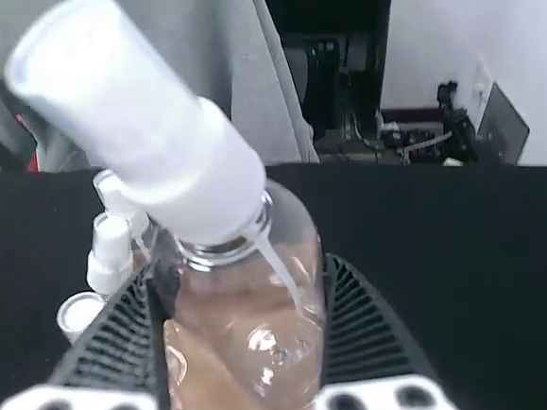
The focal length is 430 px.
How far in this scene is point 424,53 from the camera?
1263 millimetres

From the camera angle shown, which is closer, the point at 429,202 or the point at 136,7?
the point at 429,202

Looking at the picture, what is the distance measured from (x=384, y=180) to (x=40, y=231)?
341 mm

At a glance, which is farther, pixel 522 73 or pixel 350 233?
pixel 522 73

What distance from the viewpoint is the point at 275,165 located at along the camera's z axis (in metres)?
0.456

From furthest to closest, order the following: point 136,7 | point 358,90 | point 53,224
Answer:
point 358,90 → point 136,7 → point 53,224

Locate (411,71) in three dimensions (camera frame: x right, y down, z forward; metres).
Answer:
(0.417, -0.405, 1.298)

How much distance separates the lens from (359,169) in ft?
1.424

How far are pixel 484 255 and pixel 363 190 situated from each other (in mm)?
118

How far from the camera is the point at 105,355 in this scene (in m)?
0.091

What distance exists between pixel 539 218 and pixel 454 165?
0.297 ft

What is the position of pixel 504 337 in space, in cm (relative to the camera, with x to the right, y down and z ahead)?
(15.4, 8.8, 29.3)

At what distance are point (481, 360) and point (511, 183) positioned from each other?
183 mm

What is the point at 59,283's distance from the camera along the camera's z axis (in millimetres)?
371

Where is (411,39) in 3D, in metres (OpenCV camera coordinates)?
(0.402, -0.484, 1.250)

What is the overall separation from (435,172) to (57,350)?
361mm

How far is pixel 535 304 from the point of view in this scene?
0.308 m

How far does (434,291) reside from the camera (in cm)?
32.4

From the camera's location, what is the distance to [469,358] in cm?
28.5

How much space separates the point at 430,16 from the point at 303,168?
0.995m

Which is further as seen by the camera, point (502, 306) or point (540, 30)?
point (540, 30)

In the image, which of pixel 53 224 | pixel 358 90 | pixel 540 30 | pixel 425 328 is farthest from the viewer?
pixel 358 90

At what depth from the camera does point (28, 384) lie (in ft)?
1.006
